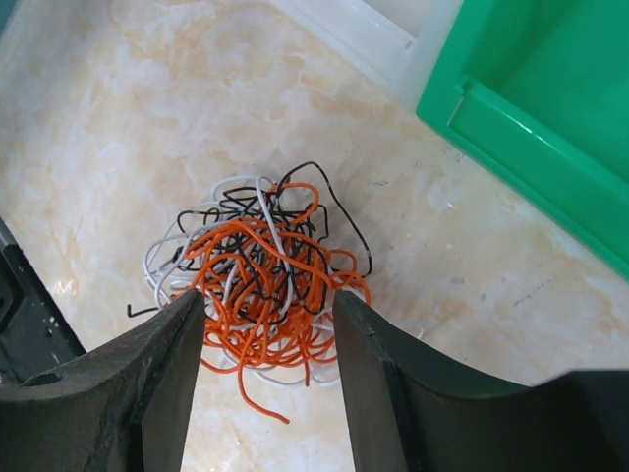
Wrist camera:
Tell me how far into the scene pixel (477, 86) sits, measured from the camera. (in cm)
Answer: Looks like 16.4 centimetres.
What is the depth value of pixel (293, 186)? (in cm)
Answer: It's about 21.8 centimetres away.
Which one is deeper in the image, pixel (248, 278) or pixel (152, 59)?
Answer: Looks like pixel (152, 59).
